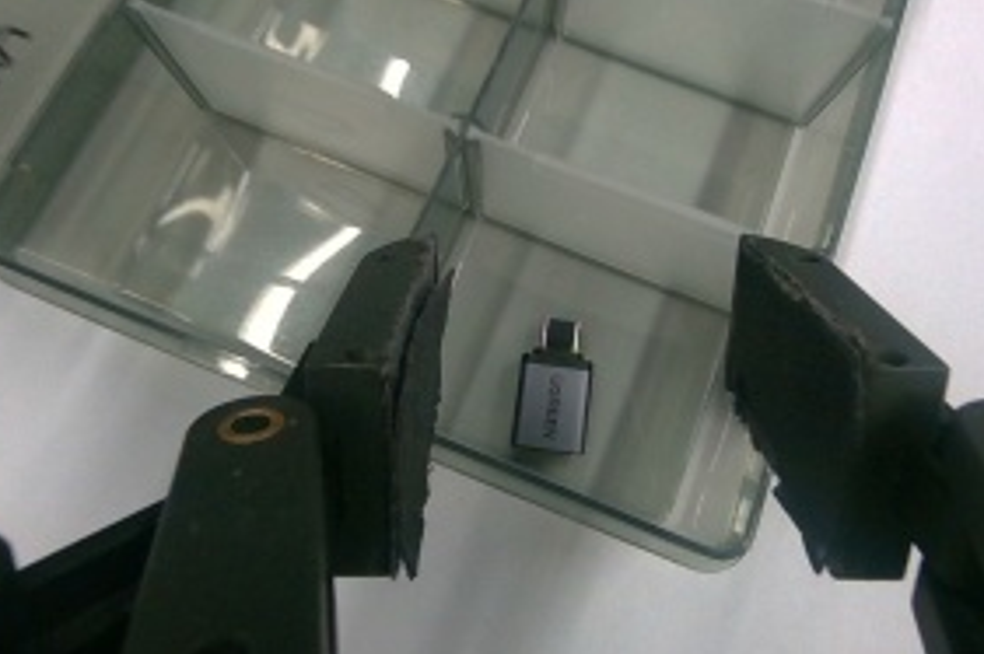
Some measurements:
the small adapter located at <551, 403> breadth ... 14 mm
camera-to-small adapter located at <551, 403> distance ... 149 mm
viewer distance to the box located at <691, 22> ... 156 mm
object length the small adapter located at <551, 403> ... 27 mm
